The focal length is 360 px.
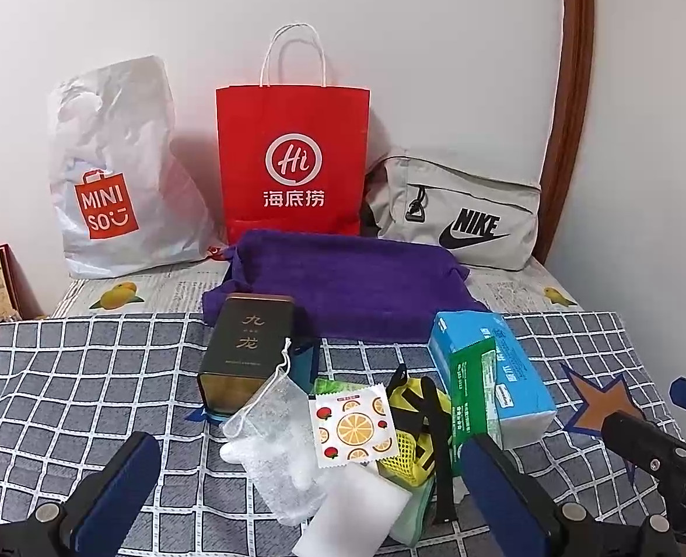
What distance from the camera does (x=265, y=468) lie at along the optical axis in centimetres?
25.6

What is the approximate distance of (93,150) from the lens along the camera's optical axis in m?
0.37

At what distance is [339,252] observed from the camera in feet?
1.94

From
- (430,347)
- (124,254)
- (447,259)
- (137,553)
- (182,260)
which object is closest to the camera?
(137,553)

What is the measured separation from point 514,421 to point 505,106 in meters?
0.68

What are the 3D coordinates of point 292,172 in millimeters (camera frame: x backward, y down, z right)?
(-543, -167, -76)

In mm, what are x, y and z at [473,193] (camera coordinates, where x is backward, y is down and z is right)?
(-601, -156, 233)

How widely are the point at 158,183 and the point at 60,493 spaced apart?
39.1 centimetres

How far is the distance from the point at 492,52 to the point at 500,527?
0.81 metres

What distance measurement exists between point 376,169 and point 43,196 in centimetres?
68.3

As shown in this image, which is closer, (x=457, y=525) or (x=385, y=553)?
(x=385, y=553)

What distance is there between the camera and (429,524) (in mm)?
240

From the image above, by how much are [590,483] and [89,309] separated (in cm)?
66.4

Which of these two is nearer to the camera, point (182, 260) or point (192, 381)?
point (192, 381)

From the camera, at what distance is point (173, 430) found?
0.941ft

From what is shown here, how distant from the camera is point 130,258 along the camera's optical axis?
47.5 centimetres

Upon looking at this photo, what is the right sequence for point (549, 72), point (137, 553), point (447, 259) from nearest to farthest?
point (137, 553)
point (447, 259)
point (549, 72)

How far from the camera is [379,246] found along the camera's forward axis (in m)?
0.59

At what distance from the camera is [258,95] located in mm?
472

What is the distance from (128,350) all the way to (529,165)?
0.89 metres

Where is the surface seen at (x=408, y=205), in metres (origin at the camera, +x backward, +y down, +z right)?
(-0.602, -0.127, 0.113)

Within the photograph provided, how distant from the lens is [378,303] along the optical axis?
1.614ft

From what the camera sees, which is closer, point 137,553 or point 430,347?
point 137,553
